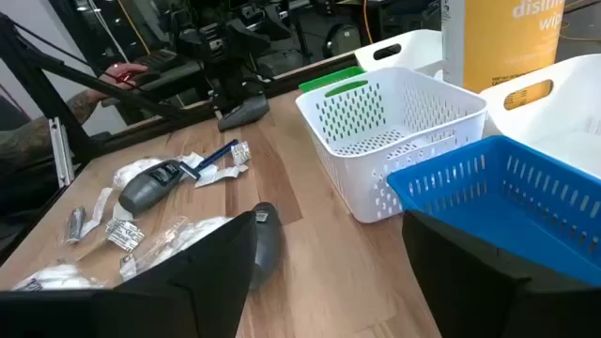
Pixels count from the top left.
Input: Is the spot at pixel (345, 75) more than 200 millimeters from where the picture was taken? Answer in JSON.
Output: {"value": true}
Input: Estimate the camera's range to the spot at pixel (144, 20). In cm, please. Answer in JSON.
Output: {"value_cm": 288.0}
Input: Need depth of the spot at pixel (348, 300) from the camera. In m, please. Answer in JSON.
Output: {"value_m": 0.240}
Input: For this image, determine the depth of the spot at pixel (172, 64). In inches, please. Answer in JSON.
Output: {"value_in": 42.0}
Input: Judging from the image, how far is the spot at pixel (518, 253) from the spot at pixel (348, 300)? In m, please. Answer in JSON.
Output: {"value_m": 0.135}
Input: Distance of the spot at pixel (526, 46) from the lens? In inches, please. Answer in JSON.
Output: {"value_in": 11.2}
